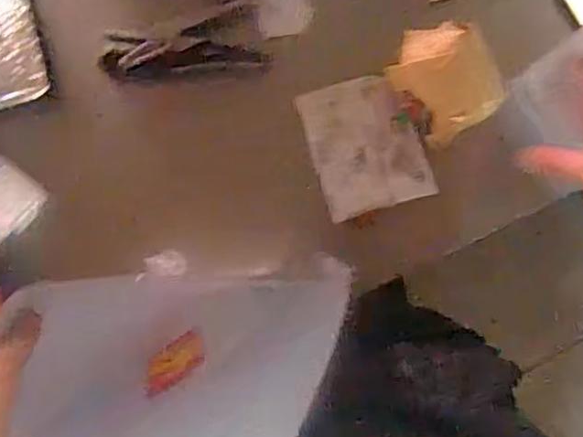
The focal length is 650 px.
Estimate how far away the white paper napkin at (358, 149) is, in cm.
65.3
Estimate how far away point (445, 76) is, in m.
0.625
